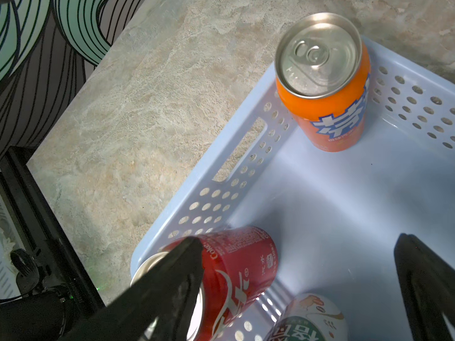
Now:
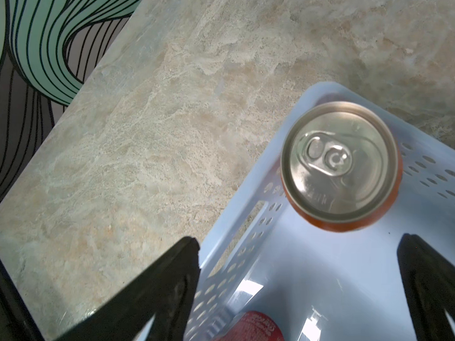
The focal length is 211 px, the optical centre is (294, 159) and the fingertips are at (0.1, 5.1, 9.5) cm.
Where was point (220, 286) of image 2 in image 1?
[224, 197]
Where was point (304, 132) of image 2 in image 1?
[293, 40]
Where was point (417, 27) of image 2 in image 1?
out of view
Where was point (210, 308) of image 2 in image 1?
[215, 218]
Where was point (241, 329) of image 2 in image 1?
[240, 233]
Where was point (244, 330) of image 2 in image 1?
[242, 233]
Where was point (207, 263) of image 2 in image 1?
[209, 169]
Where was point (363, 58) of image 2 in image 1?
[359, 17]
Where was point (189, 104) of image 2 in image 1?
[204, 59]
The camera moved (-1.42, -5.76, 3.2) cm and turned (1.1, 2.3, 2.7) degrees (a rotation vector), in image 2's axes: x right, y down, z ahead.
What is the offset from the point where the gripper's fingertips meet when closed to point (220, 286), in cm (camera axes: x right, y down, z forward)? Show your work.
Match in image 1: (224, 197)
Lens distortion: small
Corrected for the turn = (224, 197) rotated by (-1.1, -2.3, -2.7) degrees = (216, 205)
Shift in y = 205 - 286 = -81 px
Pixels from centre = 205 - 159 = 46 px
Depth = (focal length * move down - pixels from centre * move ahead) / shift = (211 * (-5.76) - 46 * 3.2) / (-81) = (-1215.36 - 147.2) / (-81) = -1362.56 / (-81) = 16.8 cm
Right of the camera: about -6.0 cm
Down from the camera: about 9.5 cm
From the fingertips = (right, down, depth) - fingertips = (-6.0, 9.5, 16.8) - (0.1, 5.1, 9.5) = (-6.1, 4.4, 7.3) cm
Would the fingertips close on that exact spot? no
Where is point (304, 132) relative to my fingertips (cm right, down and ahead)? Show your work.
Match in image 1: (293, 40)
Lens distortion: small, but non-square pixels can throw off triangulation
Estimated depth: about 11.0 cm
Right of the camera = (x - centre x) * depth / focal length = (304 - 294) * 11.0 / 211 = 0.5 cm
Down from the camera = (y - centre y) * depth / focal length = (132 - 159) * 11.0 / 211 = -1.4 cm
From the fingertips = (right, down, depth) - fingertips = (0.5, -1.4, 11.0) - (0.1, 5.1, 9.5) = (0.4, -6.5, 1.5) cm
Would the fingertips close on that exact spot? no
